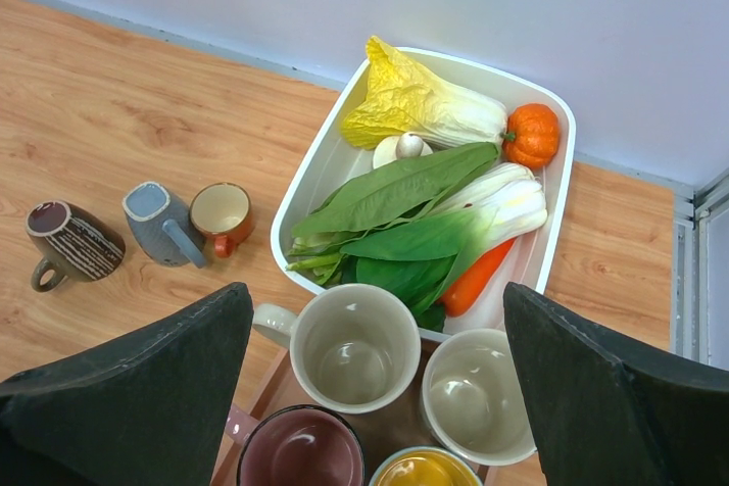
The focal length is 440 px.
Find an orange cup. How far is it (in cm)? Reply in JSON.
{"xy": [222, 217], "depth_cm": 46.9}
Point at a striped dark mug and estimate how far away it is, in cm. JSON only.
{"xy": [81, 246], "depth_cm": 44.1}
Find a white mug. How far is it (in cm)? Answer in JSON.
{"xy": [474, 411], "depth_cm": 41.4}
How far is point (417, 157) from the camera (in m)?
0.496
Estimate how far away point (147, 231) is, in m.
0.438
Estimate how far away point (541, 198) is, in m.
0.470
